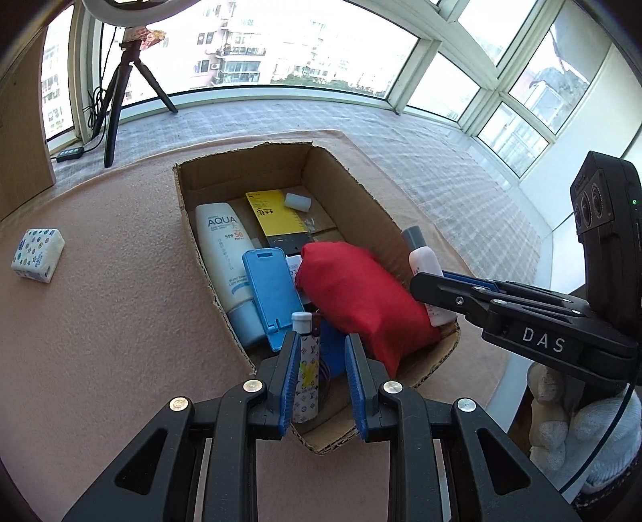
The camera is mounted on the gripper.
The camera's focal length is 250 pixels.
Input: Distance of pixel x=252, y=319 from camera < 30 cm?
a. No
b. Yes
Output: b
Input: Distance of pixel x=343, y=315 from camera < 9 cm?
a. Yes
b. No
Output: b
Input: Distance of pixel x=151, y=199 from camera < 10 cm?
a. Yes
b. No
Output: b
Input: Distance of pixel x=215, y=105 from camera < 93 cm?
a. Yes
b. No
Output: a
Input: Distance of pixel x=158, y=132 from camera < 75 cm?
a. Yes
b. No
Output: a
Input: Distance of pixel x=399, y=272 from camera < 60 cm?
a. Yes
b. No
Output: a
